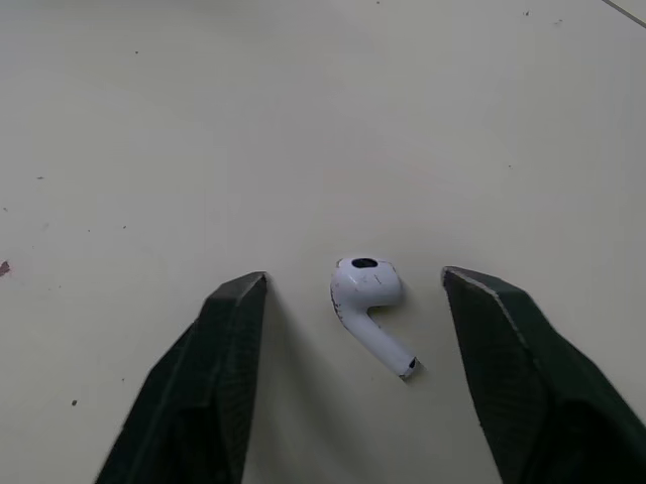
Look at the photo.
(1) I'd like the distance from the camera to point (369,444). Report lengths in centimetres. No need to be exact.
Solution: The camera is 9cm from point (369,444).
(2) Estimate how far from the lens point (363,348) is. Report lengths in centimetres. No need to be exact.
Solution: Somewhere near 10cm.
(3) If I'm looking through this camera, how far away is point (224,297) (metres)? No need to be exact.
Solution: I'd estimate 0.08m.
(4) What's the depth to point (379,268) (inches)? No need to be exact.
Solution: Looks like 4in.
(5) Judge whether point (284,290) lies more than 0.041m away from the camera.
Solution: Yes.
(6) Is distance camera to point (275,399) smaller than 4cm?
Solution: No.
